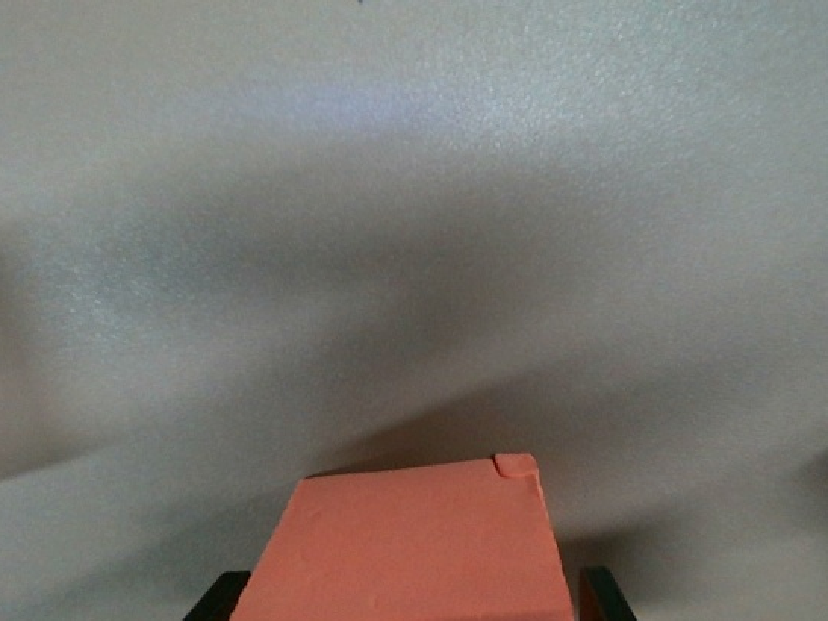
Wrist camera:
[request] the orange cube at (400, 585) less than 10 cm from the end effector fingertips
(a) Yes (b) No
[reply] a
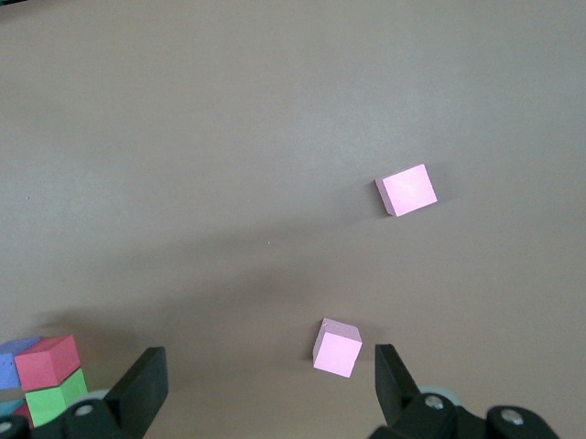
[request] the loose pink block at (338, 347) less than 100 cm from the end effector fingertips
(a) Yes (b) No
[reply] a
